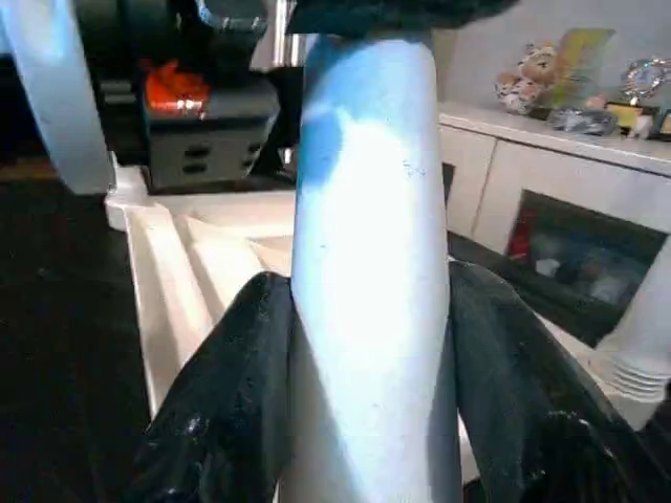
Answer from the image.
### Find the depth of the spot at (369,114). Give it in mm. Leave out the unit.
98

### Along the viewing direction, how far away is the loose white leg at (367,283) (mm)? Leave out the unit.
87

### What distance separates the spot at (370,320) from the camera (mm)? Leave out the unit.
85

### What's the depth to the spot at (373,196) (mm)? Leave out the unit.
94

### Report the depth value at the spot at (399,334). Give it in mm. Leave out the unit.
85

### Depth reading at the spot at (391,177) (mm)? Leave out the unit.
95

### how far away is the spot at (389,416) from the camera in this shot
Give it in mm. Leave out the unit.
81

